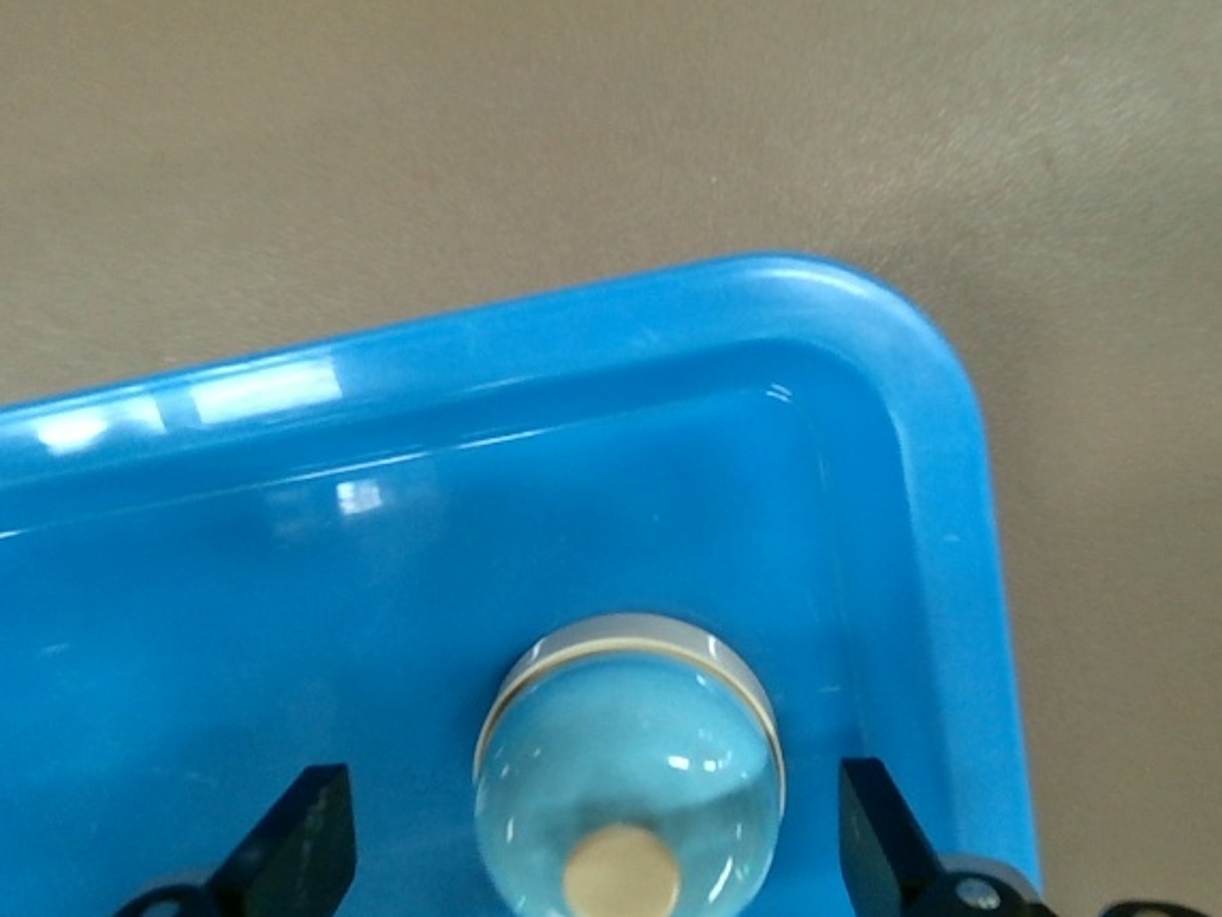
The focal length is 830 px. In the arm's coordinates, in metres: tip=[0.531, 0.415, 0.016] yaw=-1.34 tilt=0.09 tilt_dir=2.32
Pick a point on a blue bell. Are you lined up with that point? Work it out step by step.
Blue bell: pixel (627, 757)
Where the gripper would land: (595, 776)
Error right in the image ≈ 0.008 m
Error up in the image ≈ 0.012 m
Image right, in the arm's axes = (cos(yaw), sin(yaw)) = (cos(-1.34), sin(-1.34)) = (0.229, -0.973)
Image up, in the arm's axes = (-sin(yaw), cos(yaw)) = (0.973, 0.229)
Move = error right × image right + error up × image up = 0.008 × (0.229, -0.973) + 0.012 × (0.973, 0.229) = (0.014, -0.005) m
New position = tip + move = (0.531, 0.415) + (0.014, -0.005) = (0.545, 0.410) m
Distance to move = √(0.014² + (-0.005)²) = 0.015 m
Lined up (within 0.02 m)? 0.015 < 0.02, so yes
